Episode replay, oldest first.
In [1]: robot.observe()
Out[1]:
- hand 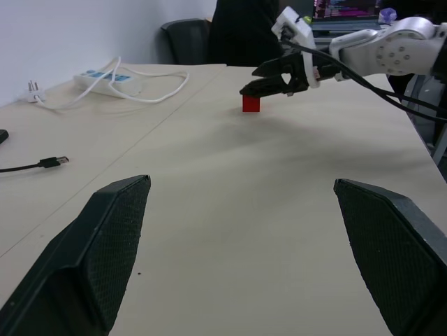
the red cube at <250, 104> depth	50cm
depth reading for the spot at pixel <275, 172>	34cm
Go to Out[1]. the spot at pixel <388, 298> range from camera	7cm
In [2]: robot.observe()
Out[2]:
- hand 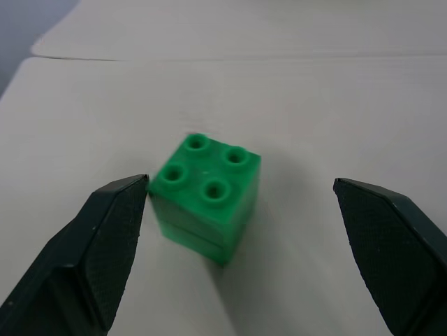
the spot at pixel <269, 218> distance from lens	13cm
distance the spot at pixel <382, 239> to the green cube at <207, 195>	6cm
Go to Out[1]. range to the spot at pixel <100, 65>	77cm
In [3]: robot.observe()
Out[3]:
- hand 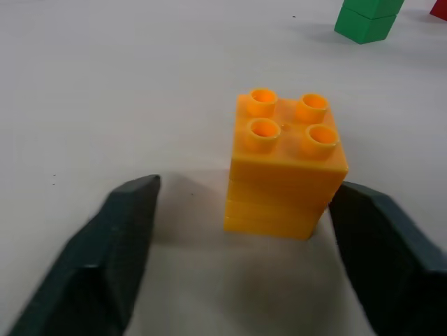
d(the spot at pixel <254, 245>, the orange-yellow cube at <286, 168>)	3cm
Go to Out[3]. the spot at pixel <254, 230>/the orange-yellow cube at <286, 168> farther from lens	the spot at pixel <254, 230>
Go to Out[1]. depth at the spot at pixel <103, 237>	6cm
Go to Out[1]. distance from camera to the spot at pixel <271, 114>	49cm
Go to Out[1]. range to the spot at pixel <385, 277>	7cm
